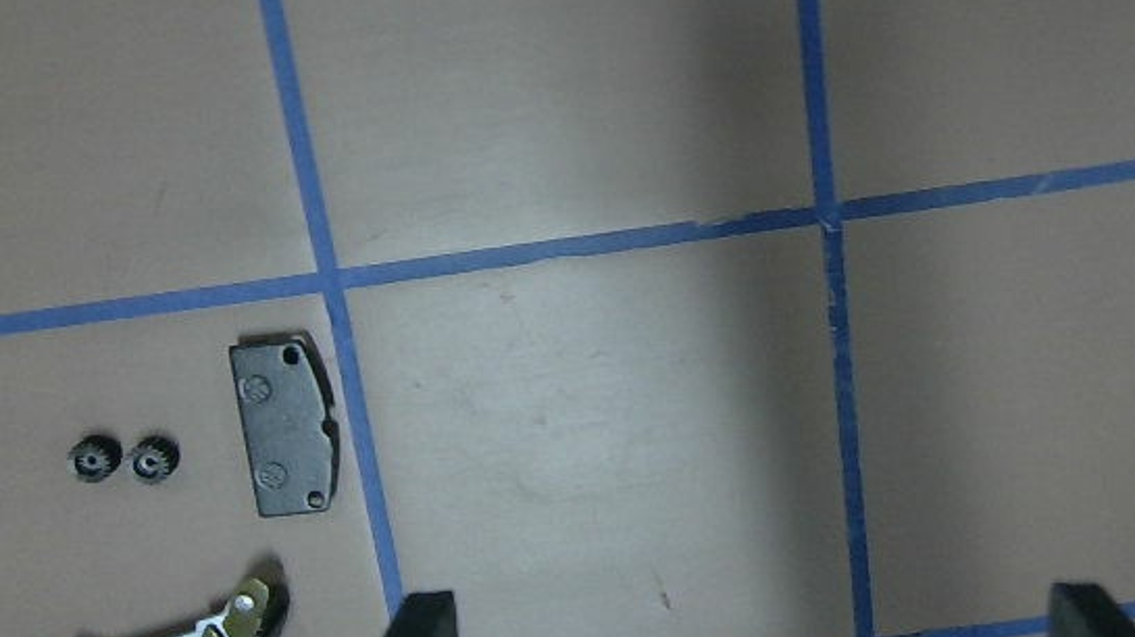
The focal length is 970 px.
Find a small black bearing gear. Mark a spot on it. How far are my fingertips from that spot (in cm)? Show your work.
Where the fingertips would meet: pixel (746, 608), depth ≈ 16.0 cm
Small black bearing gear: pixel (94, 456), depth ≈ 47.2 cm
Forward = object depth − fingertip depth = 47.2 − 16.0 = 31.2 cm
Right of the fingertips ≈ -29.5 cm
Down from the fingertips ≈ 3.8 cm
Distance = √(forward² + right² + down²) = √(31.2² + (-29.5)² + 3.8²) = 43.1 cm
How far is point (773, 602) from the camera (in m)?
0.509
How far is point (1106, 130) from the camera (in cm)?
46.0
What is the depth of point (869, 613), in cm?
51.2
